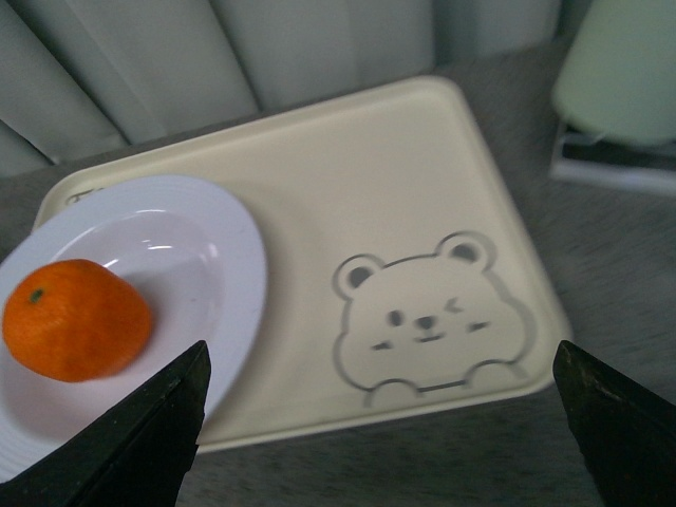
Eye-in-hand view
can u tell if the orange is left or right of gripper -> left
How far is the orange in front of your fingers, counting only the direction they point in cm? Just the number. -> 10.6
